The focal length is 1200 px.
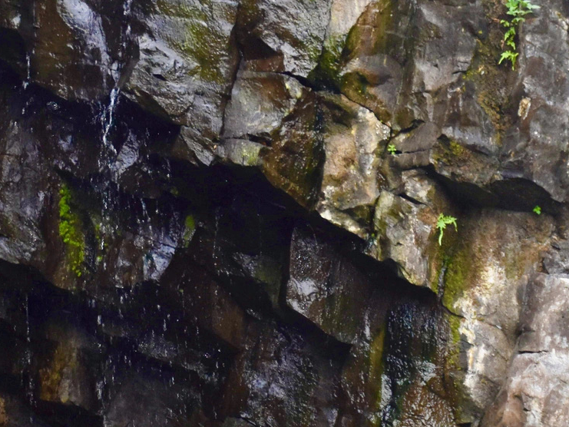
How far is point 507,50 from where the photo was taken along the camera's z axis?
1621 centimetres

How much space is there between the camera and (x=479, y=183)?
15.8 m

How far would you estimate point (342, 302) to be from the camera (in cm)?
1597

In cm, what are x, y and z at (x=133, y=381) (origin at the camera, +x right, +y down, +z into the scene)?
(-209, 236, 1722)

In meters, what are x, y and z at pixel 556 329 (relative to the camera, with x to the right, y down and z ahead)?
(3.57, 1.52, 15.53)

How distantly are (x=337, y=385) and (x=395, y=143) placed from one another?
332cm

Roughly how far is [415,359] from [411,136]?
2939 mm

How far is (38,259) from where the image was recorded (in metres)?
16.6

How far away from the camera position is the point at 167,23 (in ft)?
52.0

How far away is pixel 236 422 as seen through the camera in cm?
1645

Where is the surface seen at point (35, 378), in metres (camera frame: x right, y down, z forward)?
(-3.43, 2.30, 17.24)

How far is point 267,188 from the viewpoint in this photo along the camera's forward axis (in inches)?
619

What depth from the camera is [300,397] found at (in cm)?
1626

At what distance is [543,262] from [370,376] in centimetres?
277

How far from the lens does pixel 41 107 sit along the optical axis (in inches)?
663

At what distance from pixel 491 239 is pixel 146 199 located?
4730 millimetres

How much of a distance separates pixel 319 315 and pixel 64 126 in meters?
4.32

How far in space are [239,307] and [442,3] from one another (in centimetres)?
500
